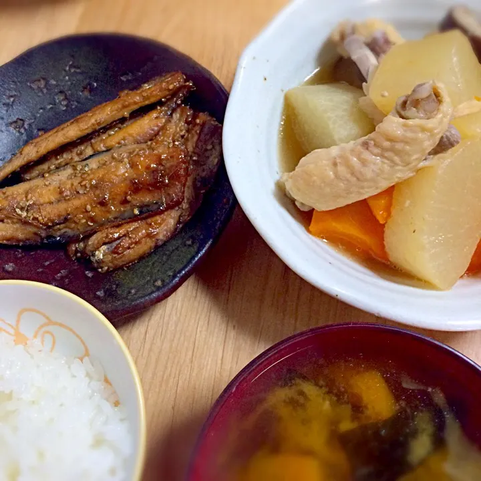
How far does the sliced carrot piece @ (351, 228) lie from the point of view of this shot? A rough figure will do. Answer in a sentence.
The distance from the camera to the sliced carrot piece @ (351, 228) is 13 inches.

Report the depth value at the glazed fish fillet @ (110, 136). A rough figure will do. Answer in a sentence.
From where the picture was taken, the glazed fish fillet @ (110, 136) is about 15 inches away.

